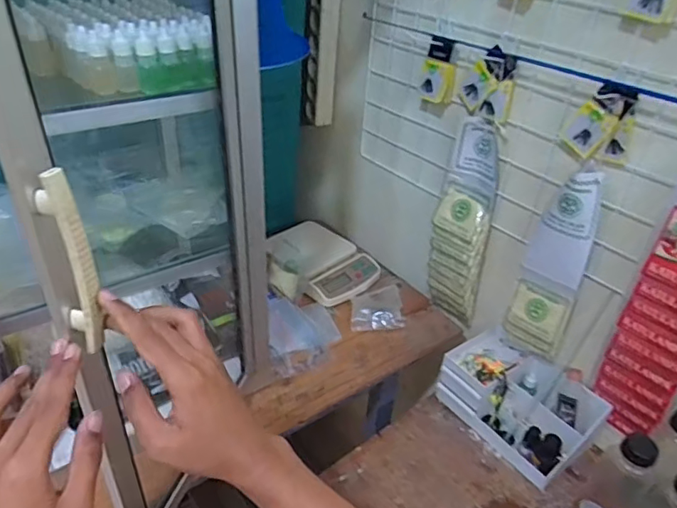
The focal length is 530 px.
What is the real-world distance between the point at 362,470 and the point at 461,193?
46.8cm

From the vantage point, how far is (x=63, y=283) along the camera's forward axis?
363 millimetres

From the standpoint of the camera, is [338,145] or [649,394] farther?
[338,145]

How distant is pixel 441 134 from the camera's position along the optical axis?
2.957 ft

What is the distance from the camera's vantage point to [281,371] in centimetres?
83.5

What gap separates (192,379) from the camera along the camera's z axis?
37.0cm

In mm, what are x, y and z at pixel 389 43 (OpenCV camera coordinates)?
(88, -366, 921)

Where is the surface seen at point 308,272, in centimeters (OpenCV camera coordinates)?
(-5.7, 3.4, 100.7)

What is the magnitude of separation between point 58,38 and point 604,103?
0.640 metres

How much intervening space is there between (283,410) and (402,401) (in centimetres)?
51.0

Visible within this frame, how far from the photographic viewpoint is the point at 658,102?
61.9cm

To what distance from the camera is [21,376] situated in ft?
1.281

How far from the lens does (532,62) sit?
749 millimetres

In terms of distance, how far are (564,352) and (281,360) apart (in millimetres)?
450

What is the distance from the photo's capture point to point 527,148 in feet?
2.600

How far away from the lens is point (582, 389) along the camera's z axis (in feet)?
2.752

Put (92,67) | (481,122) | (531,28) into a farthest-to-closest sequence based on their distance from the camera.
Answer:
(481,122) > (531,28) > (92,67)

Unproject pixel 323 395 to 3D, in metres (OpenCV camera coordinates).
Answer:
(-0.023, 0.221, 0.830)

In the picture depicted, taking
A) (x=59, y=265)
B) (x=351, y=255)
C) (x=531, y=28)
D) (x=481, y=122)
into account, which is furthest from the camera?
(x=351, y=255)

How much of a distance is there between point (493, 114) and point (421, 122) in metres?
0.161

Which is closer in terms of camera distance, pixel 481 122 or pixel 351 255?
pixel 481 122

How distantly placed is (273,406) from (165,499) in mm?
232

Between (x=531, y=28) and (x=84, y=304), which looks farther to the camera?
(x=531, y=28)
